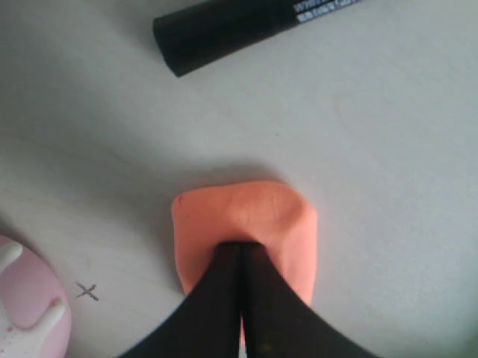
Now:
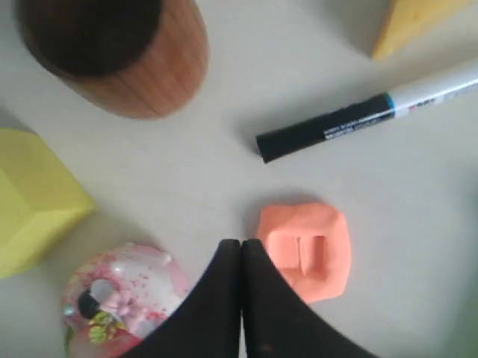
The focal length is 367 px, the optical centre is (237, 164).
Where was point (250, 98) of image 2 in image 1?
out of view
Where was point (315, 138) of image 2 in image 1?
[277, 22]
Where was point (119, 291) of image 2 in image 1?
out of view
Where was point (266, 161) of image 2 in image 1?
[178, 73]
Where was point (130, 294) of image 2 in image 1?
out of view
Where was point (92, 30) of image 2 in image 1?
out of view
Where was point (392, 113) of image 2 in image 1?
out of view
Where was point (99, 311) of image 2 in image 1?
out of view
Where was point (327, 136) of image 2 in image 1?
[301, 15]
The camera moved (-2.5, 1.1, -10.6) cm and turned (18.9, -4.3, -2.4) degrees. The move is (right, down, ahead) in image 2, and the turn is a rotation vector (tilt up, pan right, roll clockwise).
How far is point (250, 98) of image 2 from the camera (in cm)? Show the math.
Match in image 1: out of view, so can't triangulate
Depth ≈ 22.4 cm
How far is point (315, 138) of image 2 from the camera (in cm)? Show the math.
Match in image 1: (277, 22)
Lens distortion: small
Without the rotation = (277, 22) rotated by (-18.9, 4.3, 2.4) degrees = (305, 151)
Disparity in y = 151 - 138 = 13 px
Pixels from centre = 151 - 164 = -13 px
Depth = (focal length · move down - pixels from centre · move ahead) / disparity = (367 · 1.1 - (-13) · (-10.6)) / 13 = (403.7 - 137.8) / 13 = 265.9 / 13 = 20.5 cm
